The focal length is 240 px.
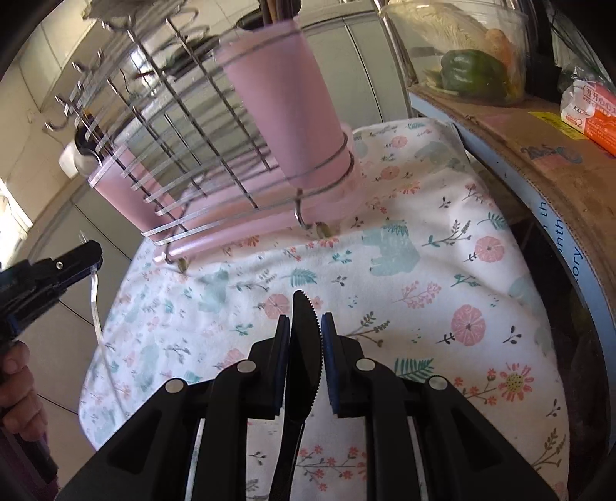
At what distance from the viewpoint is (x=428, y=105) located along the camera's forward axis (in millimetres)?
274

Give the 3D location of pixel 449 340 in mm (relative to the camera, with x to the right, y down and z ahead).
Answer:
(79, 43, 109)

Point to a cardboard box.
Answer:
[539,162]

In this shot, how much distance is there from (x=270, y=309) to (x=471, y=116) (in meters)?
0.307

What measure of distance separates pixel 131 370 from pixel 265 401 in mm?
239

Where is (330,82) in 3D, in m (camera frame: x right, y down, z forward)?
(0.086, -0.652, 0.674)

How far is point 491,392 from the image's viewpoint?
0.078 metres

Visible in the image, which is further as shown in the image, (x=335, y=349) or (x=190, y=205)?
(x=190, y=205)

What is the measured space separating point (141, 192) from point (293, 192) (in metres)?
0.175

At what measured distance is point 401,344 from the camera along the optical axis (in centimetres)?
12.1

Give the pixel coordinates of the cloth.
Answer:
(424,289)

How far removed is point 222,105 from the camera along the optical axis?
2.378ft

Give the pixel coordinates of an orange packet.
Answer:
[593,120]

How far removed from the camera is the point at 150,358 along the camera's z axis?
7.71 inches

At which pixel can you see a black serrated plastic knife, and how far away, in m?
(304,347), 0.105 m

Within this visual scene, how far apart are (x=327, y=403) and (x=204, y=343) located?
0.390ft

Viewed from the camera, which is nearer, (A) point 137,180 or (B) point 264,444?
(B) point 264,444

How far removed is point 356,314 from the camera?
14.7 cm

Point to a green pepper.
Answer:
(470, 73)

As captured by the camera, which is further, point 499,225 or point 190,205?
point 190,205

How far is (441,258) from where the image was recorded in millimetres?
143

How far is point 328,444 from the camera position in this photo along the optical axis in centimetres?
10.0
